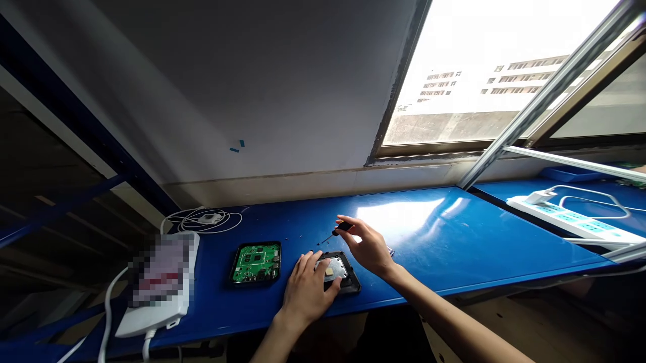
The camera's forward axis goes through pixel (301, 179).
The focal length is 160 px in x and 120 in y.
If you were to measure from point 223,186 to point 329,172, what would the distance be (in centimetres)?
39.0

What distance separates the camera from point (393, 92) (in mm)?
436

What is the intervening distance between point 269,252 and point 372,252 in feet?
0.830

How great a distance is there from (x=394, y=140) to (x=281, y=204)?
236.7 cm

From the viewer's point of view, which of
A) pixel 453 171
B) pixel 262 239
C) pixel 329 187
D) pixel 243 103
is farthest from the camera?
pixel 453 171

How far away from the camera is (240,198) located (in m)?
0.602

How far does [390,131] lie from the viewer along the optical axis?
212.8cm

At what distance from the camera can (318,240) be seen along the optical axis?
1.433ft

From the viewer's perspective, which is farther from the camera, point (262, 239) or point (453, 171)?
point (453, 171)

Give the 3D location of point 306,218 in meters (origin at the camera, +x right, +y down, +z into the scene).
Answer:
(0.016, 0.172, 0.531)

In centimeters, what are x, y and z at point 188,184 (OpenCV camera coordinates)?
(-39.7, 2.0, 55.8)

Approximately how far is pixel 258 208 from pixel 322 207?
23.6 centimetres

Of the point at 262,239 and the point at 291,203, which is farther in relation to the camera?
the point at 291,203

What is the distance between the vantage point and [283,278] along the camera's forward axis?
1.123 feet

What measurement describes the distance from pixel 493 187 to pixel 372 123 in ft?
2.306

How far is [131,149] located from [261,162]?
0.367 m

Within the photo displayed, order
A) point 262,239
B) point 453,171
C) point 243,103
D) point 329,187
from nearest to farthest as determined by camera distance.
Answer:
point 243,103
point 262,239
point 329,187
point 453,171

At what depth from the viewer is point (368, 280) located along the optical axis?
34.3cm

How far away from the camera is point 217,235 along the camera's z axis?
18.00 inches

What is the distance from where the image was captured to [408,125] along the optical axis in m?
2.084

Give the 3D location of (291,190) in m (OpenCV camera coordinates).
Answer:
(-0.038, 0.052, 0.606)

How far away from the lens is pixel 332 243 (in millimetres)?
428
